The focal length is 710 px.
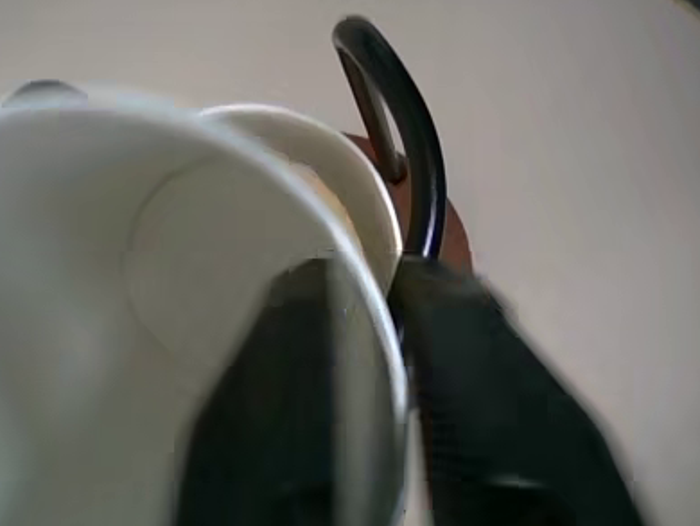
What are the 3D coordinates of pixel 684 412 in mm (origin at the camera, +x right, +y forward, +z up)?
(107, 238, -48)

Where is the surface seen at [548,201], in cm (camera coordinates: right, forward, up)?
(6.7, 24.8, 2.1)

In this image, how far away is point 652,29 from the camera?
25.3 centimetres

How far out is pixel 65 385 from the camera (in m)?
0.127

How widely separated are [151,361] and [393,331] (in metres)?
0.081

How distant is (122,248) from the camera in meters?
0.143

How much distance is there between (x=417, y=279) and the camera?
8.4 centimetres

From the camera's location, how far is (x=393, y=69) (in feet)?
0.342

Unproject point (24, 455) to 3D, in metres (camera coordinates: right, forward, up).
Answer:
(-0.051, 0.109, -0.030)

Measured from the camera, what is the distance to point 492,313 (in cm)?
7.7

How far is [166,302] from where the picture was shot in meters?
0.149

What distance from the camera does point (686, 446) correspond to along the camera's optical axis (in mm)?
237

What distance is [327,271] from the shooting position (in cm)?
8.4
